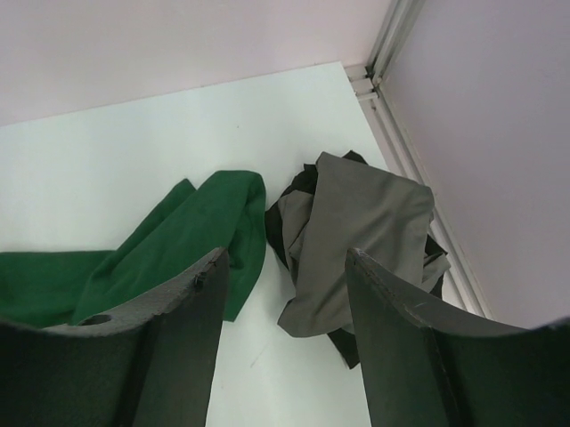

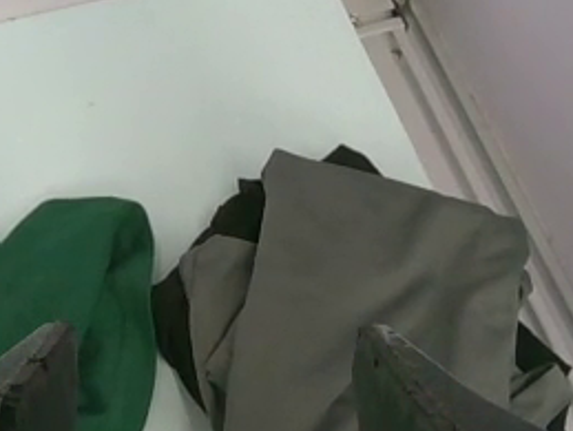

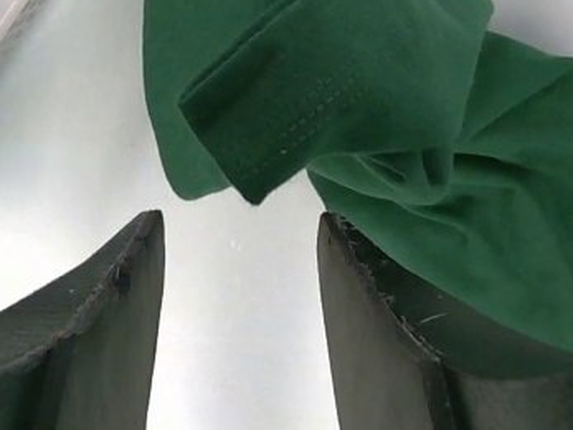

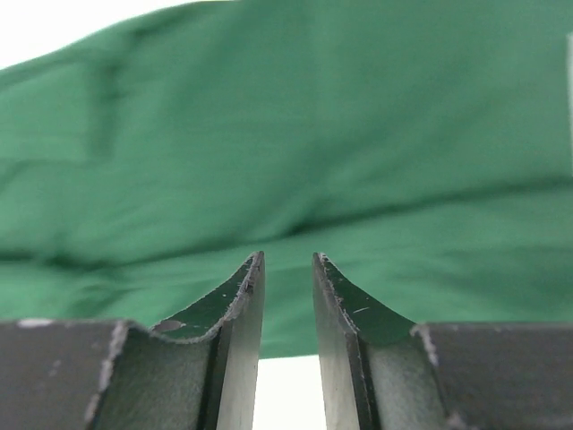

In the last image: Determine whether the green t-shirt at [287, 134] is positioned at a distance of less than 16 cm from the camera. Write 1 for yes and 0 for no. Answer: 0
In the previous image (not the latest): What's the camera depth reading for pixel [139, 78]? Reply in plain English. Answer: About 30.9 cm.
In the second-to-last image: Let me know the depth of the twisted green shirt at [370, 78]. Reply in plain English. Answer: 14.0 cm.
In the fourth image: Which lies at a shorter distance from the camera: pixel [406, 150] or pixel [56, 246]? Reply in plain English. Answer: Pixel [406, 150], it seems.
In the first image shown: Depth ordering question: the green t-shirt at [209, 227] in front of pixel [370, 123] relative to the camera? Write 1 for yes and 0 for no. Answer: 1
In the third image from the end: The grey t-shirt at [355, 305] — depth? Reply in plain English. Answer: The grey t-shirt at [355, 305] sits about 44.9 cm away.
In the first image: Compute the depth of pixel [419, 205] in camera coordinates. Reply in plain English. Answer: 41.6 cm, roughly.
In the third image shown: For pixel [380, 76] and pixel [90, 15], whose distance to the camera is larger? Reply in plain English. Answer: Pixel [90, 15] is the farther one.
